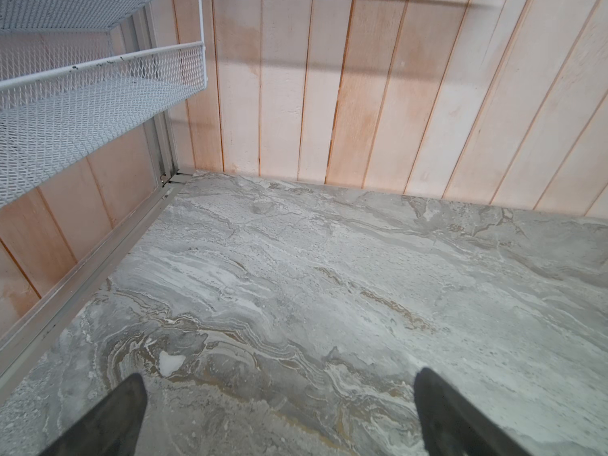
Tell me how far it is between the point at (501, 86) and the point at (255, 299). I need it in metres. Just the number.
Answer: 0.424
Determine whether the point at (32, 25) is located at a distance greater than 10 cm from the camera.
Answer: yes
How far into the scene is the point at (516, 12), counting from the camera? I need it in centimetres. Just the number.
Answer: 35.5
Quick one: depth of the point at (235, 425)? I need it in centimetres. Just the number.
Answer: 18.1
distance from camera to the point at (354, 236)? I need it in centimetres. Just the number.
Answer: 35.0
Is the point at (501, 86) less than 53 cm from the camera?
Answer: yes
